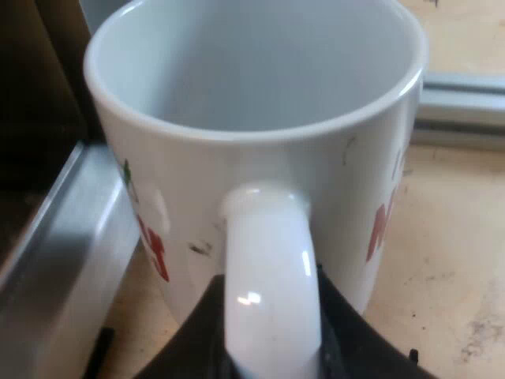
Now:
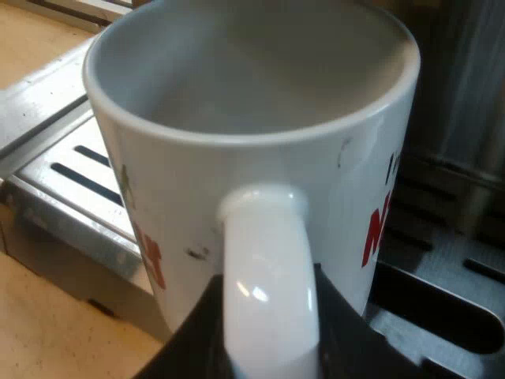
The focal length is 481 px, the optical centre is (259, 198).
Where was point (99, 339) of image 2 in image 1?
out of view
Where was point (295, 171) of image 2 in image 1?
moved
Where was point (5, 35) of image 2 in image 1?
out of view
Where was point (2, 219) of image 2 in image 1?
out of view
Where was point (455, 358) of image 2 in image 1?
out of view
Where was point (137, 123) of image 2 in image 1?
moved
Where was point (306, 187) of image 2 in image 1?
moved
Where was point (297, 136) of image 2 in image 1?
moved
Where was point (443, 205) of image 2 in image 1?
out of view
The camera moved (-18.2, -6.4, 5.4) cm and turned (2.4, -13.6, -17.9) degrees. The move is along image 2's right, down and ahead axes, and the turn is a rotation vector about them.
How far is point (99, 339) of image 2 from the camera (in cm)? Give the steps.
Same point in image 1: out of view, so can't triangulate
Depth by eye ≈ 23.8 cm
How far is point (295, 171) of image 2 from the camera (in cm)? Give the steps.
Same point in image 1: it moved, so can't triangulate
Depth by eye ≈ 10.6 cm
